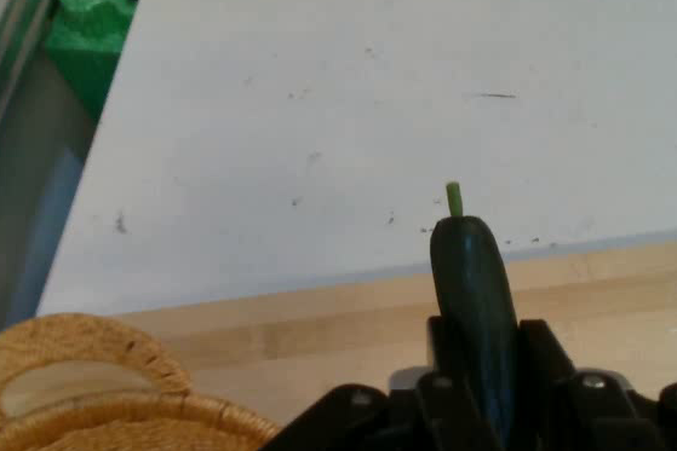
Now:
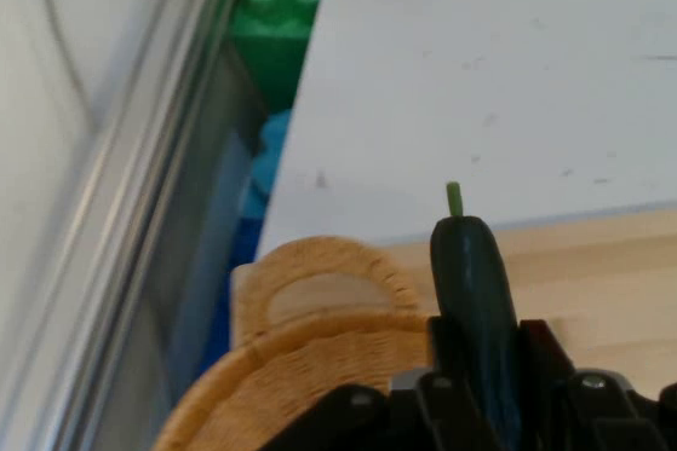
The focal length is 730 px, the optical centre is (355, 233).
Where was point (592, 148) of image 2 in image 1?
[419, 192]
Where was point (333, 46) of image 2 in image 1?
[146, 67]
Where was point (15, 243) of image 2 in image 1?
out of view
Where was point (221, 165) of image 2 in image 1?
[47, 188]
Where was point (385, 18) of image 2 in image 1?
[206, 39]
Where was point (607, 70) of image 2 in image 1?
[438, 107]
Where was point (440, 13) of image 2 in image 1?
[266, 36]
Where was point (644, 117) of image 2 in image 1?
[474, 160]
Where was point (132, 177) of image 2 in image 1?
out of view
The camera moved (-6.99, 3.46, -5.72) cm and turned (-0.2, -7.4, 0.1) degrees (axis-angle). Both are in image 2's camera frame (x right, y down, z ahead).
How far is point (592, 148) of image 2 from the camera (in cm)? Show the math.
In image 1: (419, 192)
Lens distortion: small
With the camera's turn undone = (419, 192) rotated by (0.2, 7.4, -0.1) degrees = (516, 188)
Disparity in x = 516 - 592 = -76 px
Pixels from centre = 516 - 355 = 161 px
Depth = (focal length * move right - pixels from centre * move ahead) / disparity = (730 * (-6.99) - 161 * (-5.72)) / (-76) = (-5102.7 - (-920.92)) / (-76) = -4181.78 / (-76) = 55.0 cm
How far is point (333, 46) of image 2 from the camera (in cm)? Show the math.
In image 1: (146, 67)
Lens distortion: small
With the camera's turn undone = (146, 67) rotated by (0.2, 7.4, -0.1) degrees = (245, 69)
Disparity in x = 245 - 333 = -88 px
Pixels from centre = 245 - 355 = -110 px
Depth = (focal length * move right - pixels from centre * move ahead) / disparity = (730 * (-6.99) - (-110) * (-5.72)) / (-88) = (-5102.7 - 629.2) / (-88) = -5731.9 / (-88) = 65.1 cm
